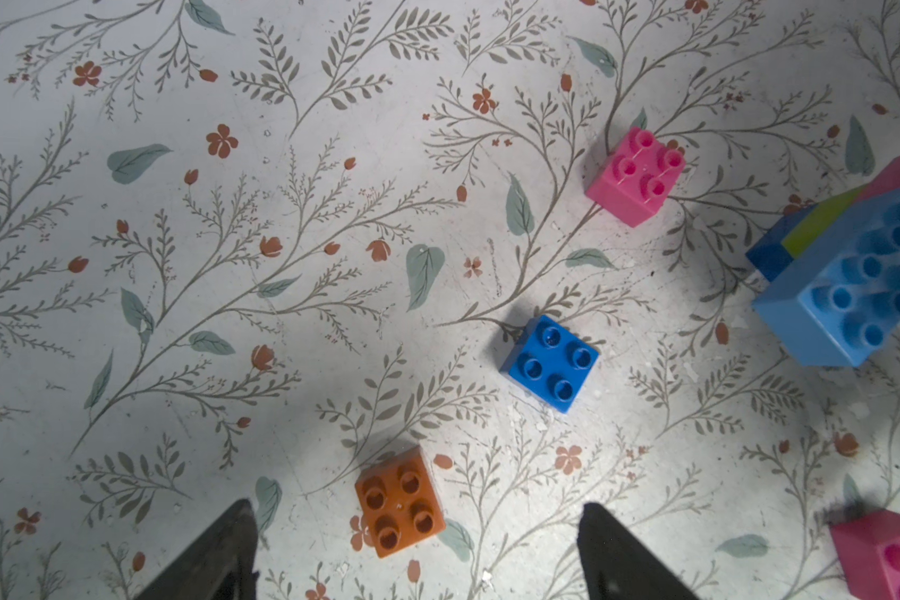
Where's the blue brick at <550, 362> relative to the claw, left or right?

My answer: right.

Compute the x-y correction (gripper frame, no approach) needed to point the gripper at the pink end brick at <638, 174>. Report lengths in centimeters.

In the gripper's frame, pointing the fingers straight at the pink end brick at <638, 174> calls for a shift of 10.3 cm right and 6.8 cm up.

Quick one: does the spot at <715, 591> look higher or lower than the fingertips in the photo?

In the photo, the spot at <715, 591> appears lower than the fingertips.

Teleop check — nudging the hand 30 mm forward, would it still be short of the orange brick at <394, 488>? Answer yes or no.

Yes.

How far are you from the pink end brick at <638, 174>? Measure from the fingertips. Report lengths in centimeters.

The gap is 17.4 cm.

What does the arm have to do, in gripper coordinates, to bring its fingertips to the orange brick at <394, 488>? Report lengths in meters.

The fingertips will meet the orange brick at <394, 488> after a gripper-frame move of 0.015 m left, 0.044 m down and 0.045 m forward.

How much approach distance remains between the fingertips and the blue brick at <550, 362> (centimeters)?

7.5 cm or so.

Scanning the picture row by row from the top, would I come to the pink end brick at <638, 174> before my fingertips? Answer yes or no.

Yes.

